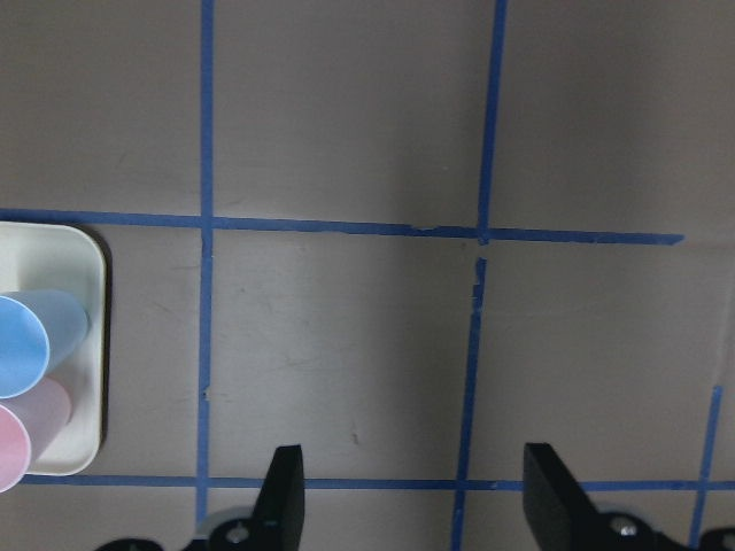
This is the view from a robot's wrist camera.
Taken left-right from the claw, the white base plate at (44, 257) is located 29 cm to the left.
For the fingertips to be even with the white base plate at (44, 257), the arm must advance 29 cm.
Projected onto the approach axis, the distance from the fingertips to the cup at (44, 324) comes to 22 cm.
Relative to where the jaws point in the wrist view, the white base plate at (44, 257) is 4 cm up.
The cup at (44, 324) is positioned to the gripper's left.
